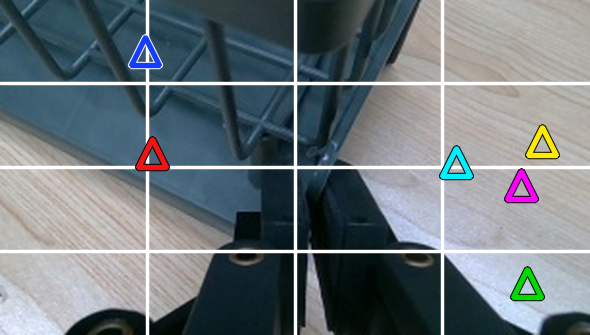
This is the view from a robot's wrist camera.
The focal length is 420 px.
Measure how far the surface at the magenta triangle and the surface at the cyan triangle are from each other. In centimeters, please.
2.3 cm
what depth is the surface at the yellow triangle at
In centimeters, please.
16.0 cm
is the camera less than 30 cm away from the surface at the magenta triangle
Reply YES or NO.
YES
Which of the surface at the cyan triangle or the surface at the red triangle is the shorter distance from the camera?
The surface at the red triangle
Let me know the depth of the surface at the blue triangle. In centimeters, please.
14.6 cm
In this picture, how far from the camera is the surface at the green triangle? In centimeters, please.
13.7 cm
